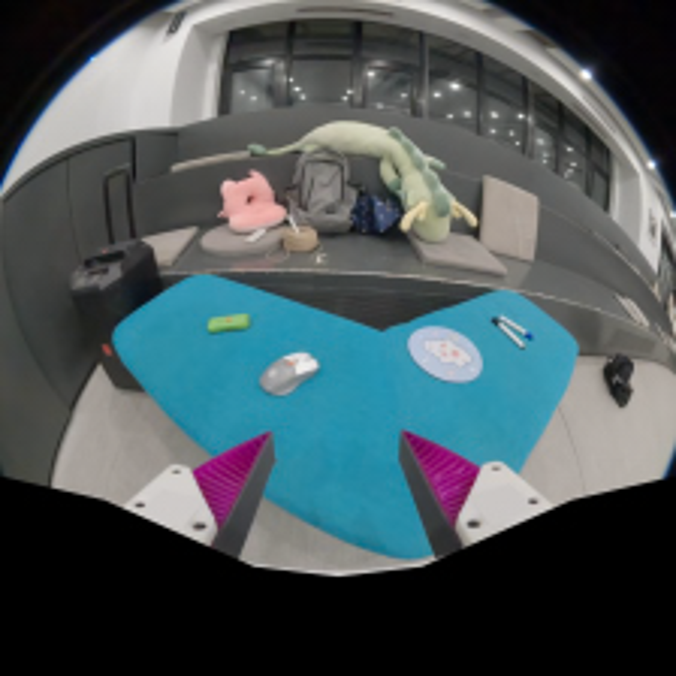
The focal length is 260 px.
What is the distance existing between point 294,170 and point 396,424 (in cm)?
127.3

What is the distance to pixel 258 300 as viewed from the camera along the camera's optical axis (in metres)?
0.76

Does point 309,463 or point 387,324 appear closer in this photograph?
point 309,463

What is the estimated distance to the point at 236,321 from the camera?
63.8cm

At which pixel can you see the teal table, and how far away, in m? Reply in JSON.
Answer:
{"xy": [363, 424], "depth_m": 0.461}

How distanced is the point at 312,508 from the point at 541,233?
200.2 centimetres

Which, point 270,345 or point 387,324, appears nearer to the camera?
point 270,345

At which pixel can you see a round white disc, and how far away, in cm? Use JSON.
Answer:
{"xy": [448, 354], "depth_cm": 60.9}

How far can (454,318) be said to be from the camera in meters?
0.75

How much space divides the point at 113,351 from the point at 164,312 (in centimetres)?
44.5

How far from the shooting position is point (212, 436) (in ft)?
1.36

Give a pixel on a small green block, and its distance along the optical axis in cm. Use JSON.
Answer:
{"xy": [227, 321], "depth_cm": 63.5}

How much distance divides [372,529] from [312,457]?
6.23 inches

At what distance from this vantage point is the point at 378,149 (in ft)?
3.46

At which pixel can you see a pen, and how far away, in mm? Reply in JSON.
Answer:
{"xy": [514, 336], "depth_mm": 680}

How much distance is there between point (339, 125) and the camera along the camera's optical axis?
3.647ft

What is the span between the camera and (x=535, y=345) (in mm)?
675

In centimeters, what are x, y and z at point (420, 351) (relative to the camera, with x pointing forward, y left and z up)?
(61.2, -19.8, -3.5)

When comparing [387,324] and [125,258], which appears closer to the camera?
[125,258]

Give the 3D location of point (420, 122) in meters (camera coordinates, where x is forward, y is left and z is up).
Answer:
(1.355, -0.601, 1.562)

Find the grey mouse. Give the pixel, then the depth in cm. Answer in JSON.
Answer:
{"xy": [291, 372], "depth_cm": 50.1}

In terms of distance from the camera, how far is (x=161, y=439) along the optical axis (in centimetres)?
74.0
